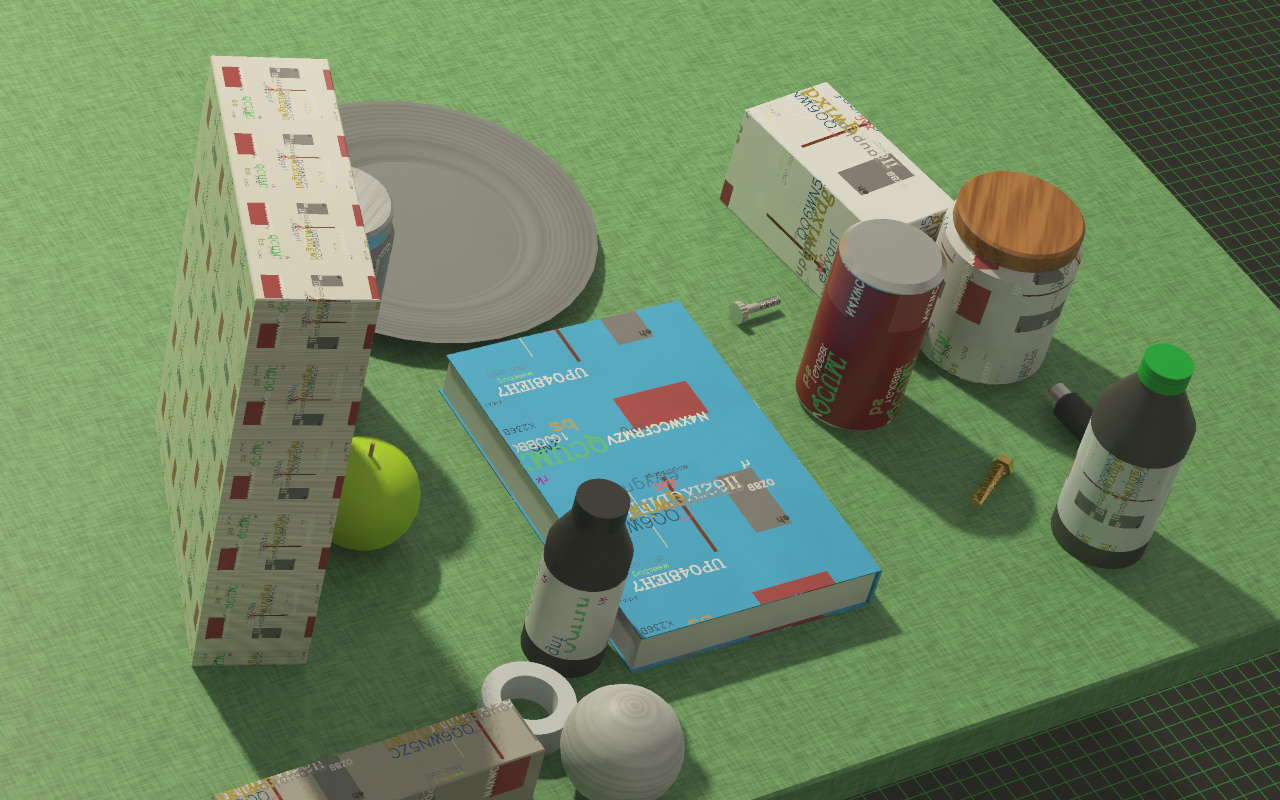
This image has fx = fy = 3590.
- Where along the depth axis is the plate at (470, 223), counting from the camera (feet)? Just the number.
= 7.4
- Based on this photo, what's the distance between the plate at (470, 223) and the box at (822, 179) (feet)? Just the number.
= 0.7
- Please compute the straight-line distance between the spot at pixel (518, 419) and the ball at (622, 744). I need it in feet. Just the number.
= 0.9
